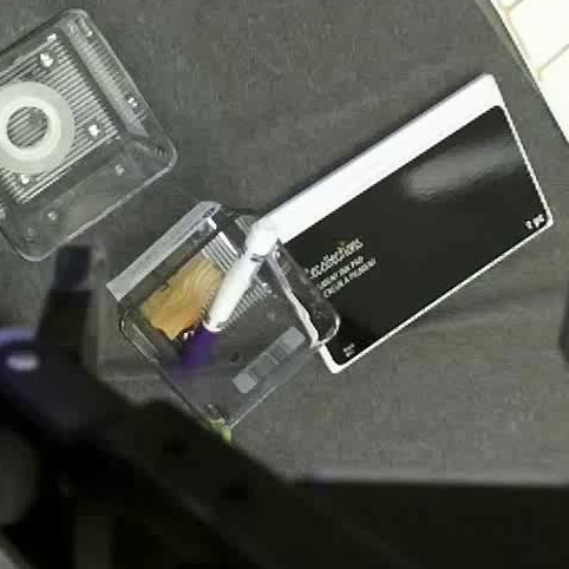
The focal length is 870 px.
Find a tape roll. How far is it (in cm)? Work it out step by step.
Position in the image: (37, 157)
Endpoints: (28, 82), (28, 174)
Apparent span = 174 - 82 = 92 px
True span ≈ 5.7 cm
Distance from the camera = focal length × true span / apparent span = 870 × 5.7 / 92 = 53.9 cm
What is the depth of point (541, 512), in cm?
9.1
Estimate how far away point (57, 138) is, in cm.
53.6
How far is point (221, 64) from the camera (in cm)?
55.5
